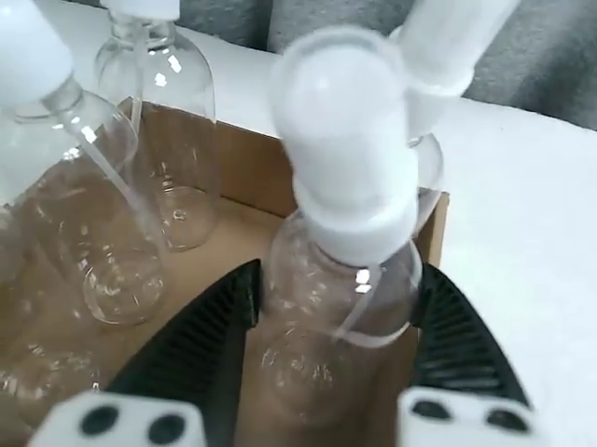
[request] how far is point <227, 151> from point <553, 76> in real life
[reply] 24.4 centimetres
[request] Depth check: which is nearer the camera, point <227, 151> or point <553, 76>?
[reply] point <227, 151>
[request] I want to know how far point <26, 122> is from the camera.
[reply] 10.4 centimetres
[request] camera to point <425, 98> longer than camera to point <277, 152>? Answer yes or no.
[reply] no
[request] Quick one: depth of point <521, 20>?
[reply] 27.0 centimetres
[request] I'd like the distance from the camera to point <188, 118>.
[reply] 15.6 centimetres
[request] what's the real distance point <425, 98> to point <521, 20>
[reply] 23.4 centimetres
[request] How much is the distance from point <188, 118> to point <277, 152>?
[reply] 4.9 centimetres
